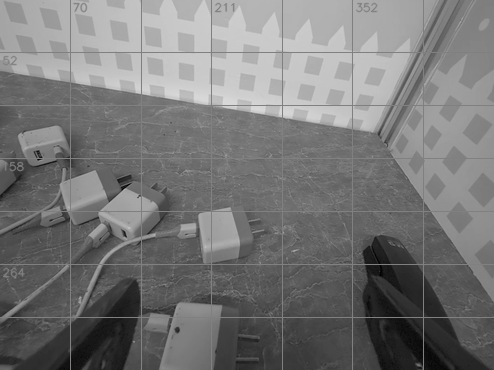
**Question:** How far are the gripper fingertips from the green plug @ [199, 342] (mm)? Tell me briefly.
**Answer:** The distance from the fingertips to the green plug @ [199, 342] is 89 mm.

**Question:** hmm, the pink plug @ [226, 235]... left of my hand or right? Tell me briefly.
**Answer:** The side of the gripper that the pink plug @ [226, 235] is on is the left.

